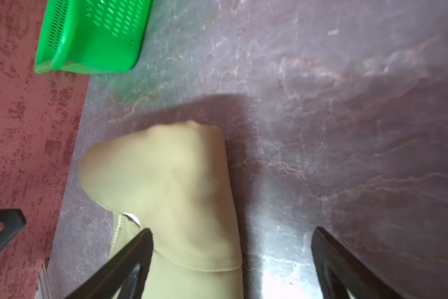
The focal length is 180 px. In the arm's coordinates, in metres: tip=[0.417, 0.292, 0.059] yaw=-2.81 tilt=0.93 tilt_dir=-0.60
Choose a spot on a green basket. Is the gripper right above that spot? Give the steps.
Green basket: pixel (94, 26)
Where the gripper would land: (265, 223)
Offset right in the picture ~ -0.197 m
Offset up in the picture ~ 0.219 m
Picture right, in the arm's axes = (cos(yaw), sin(yaw)) = (cos(-2.81), sin(-2.81)) = (-0.946, -0.326)
Picture up, in the arm's axes = (-sin(yaw), cos(yaw)) = (0.326, -0.946)
Move = offset right * picture right + offset up * picture up = -0.197 * (-0.946, -0.326) + 0.219 * (0.326, -0.946) = (0.258, -0.143) m
New position = tip + move = (0.417, 0.292) + (0.258, -0.143) = (0.675, 0.149) m
Length of the move = sqrt(0.258**2 + (-0.143)**2) = 0.295 m
Lined up (within 0.02 m)? 0.295 >= 0.02, so no
